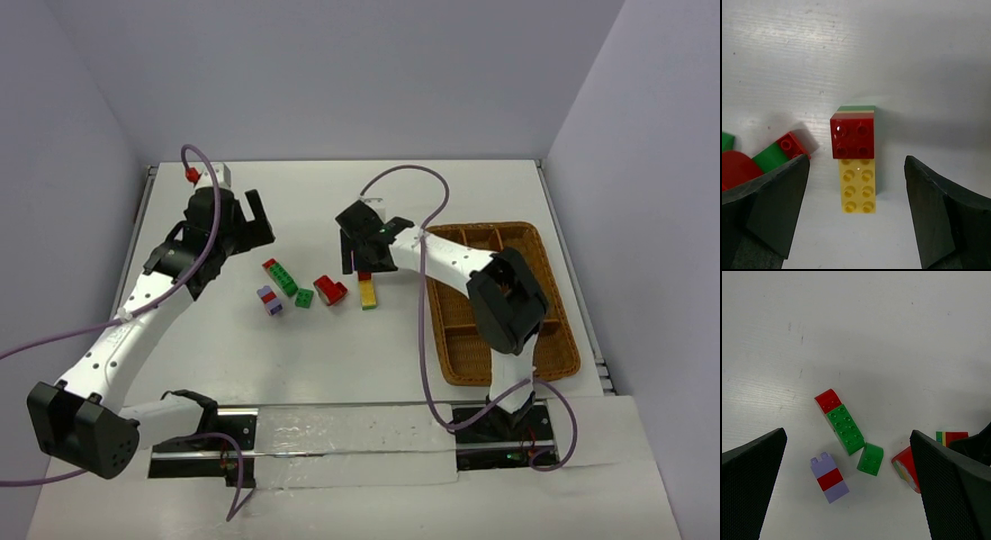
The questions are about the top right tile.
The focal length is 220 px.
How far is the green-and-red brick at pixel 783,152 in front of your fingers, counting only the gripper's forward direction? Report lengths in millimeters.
~31 millimeters
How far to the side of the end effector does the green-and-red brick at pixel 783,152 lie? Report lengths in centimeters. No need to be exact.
Left: 7 centimeters
